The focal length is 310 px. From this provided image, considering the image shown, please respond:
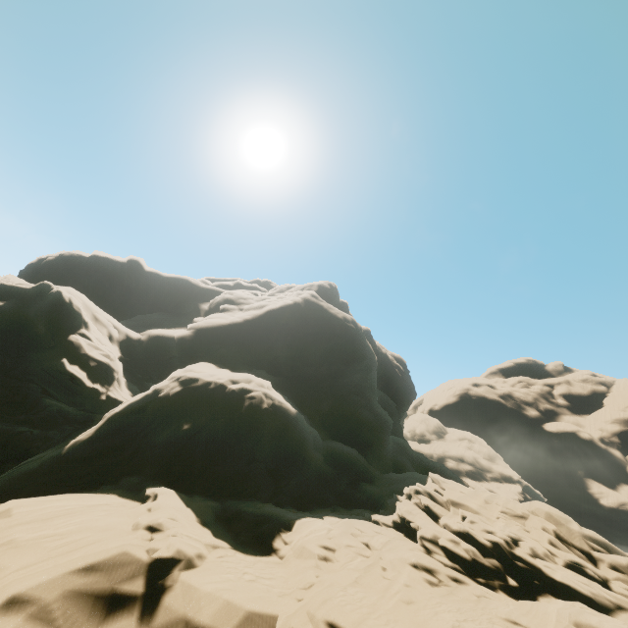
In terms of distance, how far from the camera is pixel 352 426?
1152 inches

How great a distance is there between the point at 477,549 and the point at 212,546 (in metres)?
10.3

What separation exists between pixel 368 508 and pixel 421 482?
4003 millimetres

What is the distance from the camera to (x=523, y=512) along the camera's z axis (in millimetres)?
14836

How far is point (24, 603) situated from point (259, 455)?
11.4 metres

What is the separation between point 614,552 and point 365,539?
10050 mm

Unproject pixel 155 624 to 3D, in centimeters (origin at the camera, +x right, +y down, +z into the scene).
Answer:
(-410, 803, 812)

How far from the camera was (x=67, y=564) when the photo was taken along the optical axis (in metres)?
8.67

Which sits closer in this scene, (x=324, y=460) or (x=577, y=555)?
(x=577, y=555)

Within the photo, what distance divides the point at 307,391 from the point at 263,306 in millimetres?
11185

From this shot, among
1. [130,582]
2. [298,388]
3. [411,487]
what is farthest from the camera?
[298,388]

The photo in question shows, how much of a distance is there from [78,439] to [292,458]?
11.6m

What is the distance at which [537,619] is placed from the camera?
9211mm

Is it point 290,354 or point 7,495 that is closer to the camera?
point 7,495

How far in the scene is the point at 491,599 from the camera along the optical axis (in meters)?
10.4

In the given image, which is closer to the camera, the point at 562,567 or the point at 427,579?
the point at 427,579

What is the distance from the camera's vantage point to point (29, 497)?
1320 cm

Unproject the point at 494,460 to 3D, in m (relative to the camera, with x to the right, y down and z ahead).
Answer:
(41.29, 33.64, 72.00)

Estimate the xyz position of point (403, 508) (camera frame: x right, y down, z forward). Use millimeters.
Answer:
(4318, 9368, 15102)

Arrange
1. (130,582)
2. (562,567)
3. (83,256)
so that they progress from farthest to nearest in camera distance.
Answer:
(83,256) → (562,567) → (130,582)

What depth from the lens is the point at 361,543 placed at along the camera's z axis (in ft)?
43.5

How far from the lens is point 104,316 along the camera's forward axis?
2506cm

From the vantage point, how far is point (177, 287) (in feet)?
141
